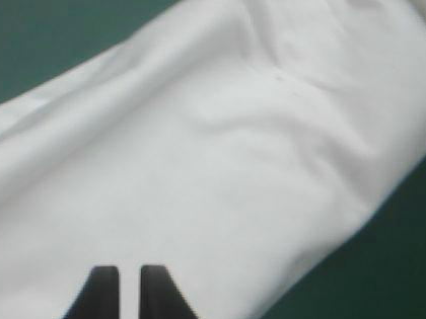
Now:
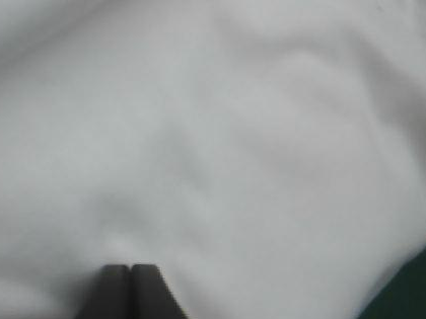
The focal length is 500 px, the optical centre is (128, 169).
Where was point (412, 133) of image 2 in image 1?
[333, 173]
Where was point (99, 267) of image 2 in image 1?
moved
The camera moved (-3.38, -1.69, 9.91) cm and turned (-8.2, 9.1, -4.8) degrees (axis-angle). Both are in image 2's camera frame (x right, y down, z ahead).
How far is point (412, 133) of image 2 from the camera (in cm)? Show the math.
Match in image 1: (333, 173)
Lens distortion: small
Without the rotation = (333, 173) rotated by (8.2, -9.1, 4.8) degrees = (248, 116)
Disparity in x = 248 − 412 = -164 px
Pixels from centre = 248 − 128 = 120 px
Depth = (focal length × move right − pixels from centre × move ahead) / disparity = (500 × (-3.38) − 120 × 9.91) / (-164) = (-1690 − 1189.2) / (-164) = -2879.2 / (-164) = 17.6 cm
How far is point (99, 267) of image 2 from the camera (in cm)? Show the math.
Match in image 1: it moved, so can't triangulate
Estimated depth ≈ 11.7 cm
